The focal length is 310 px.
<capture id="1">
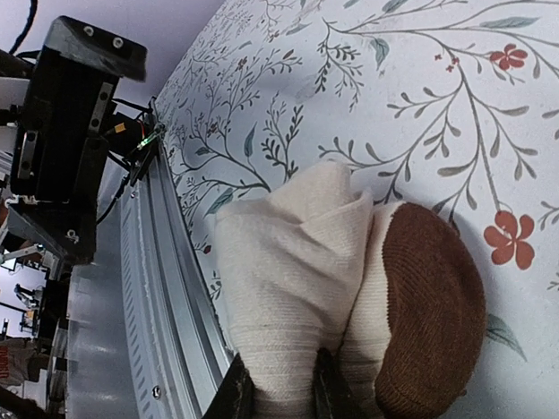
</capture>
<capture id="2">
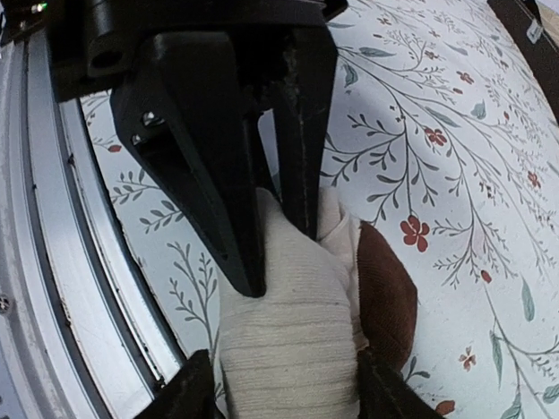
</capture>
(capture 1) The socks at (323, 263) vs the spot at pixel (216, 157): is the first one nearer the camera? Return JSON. {"value": true}
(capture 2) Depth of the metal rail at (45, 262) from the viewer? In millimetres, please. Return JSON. {"value_mm": 122}
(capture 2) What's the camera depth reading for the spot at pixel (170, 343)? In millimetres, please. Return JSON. {"value_mm": 113}
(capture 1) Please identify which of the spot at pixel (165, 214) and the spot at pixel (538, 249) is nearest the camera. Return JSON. {"value": "spot at pixel (538, 249)"}
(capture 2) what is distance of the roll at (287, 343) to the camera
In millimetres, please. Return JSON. {"value_mm": 80}
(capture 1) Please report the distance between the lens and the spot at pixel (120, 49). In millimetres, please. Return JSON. {"value_mm": 112}
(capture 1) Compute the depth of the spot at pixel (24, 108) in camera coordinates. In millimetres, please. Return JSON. {"value_mm": 130}
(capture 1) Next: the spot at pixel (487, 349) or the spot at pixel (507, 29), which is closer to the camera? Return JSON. {"value": "spot at pixel (487, 349)"}
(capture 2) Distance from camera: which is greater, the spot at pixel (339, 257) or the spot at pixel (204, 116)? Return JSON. {"value": "spot at pixel (339, 257)"}
